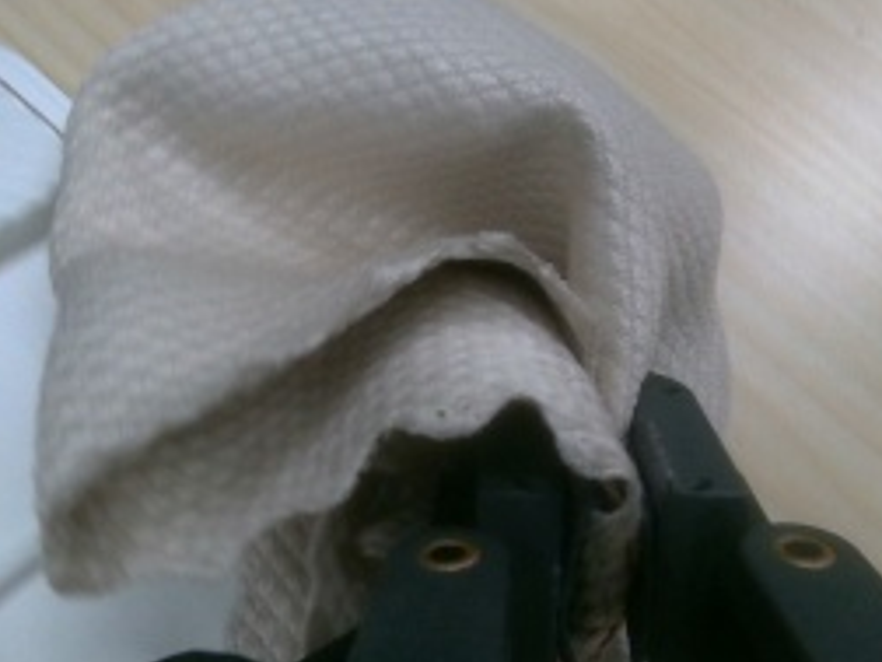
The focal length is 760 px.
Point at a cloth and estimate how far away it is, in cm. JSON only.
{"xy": [386, 229], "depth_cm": 9.0}
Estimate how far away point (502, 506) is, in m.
0.073
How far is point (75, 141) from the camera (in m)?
0.085
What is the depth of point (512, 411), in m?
0.079
